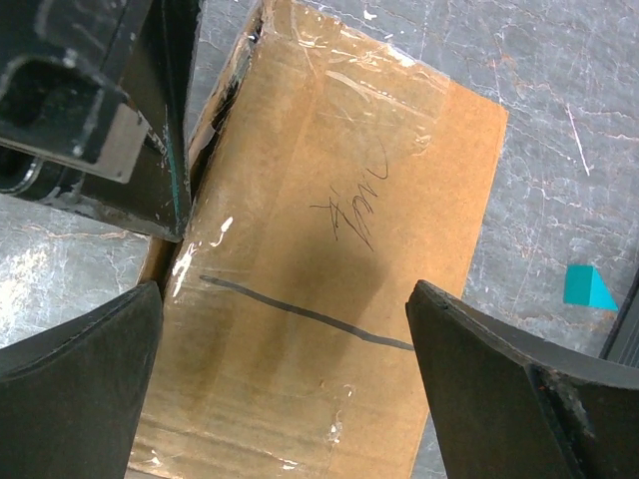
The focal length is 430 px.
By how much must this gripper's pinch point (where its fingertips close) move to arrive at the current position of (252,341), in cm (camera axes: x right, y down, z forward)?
(-1.1, 1.9, 0.1)

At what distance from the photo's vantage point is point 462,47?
37.7 cm

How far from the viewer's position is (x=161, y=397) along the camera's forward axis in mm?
141

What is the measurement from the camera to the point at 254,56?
15.3 centimetres

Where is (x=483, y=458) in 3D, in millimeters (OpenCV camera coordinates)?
(35, 48, 96)

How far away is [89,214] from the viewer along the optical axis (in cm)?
8.0

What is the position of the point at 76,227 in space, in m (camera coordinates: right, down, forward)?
(-0.158, -0.008, 0.268)

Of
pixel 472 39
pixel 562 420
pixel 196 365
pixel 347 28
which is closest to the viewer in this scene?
pixel 562 420

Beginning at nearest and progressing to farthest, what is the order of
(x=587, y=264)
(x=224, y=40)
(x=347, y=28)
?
1. (x=347, y=28)
2. (x=224, y=40)
3. (x=587, y=264)

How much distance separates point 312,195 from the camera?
0.519 feet

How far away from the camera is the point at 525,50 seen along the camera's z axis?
40.1 centimetres

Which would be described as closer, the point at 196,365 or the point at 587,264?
the point at 196,365

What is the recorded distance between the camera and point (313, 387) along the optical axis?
0.155 m

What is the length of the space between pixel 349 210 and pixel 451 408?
7.7cm

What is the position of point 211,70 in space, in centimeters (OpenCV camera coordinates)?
(-7.7, -12.0, 30.1)

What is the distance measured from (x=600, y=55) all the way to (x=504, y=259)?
0.748ft

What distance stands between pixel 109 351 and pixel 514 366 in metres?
0.090

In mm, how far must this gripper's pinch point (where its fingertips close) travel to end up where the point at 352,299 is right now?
28

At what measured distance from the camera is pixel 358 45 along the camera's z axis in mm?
166

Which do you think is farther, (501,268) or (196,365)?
(501,268)

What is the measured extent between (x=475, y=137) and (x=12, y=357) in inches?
6.85

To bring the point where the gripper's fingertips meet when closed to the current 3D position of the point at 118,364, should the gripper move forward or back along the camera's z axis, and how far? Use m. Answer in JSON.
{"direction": "back", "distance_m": 0.041}

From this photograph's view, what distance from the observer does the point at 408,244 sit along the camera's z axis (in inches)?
6.67

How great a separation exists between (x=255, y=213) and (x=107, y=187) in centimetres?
6.9

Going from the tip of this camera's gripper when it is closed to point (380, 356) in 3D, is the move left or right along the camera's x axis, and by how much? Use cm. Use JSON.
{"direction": "right", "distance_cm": 3.5}

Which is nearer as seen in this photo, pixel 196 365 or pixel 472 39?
pixel 196 365

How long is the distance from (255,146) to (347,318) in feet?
0.233
